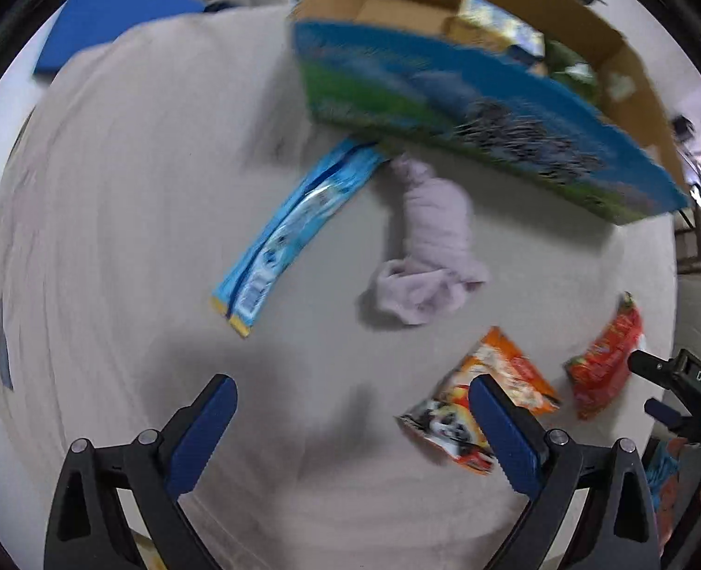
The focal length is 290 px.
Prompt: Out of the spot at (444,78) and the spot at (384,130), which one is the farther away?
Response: The spot at (384,130)

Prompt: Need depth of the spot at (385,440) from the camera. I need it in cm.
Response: 18 centimeters

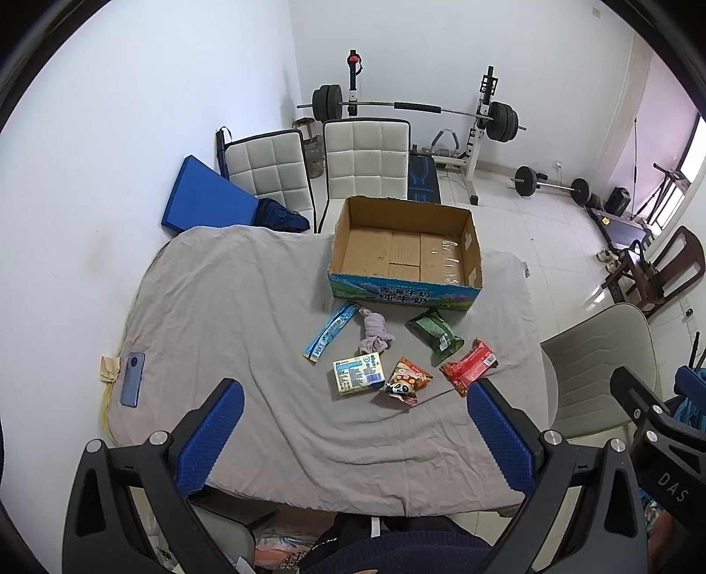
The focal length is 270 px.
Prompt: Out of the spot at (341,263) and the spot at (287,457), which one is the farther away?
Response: The spot at (341,263)

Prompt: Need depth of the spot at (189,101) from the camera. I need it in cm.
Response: 68 centimeters

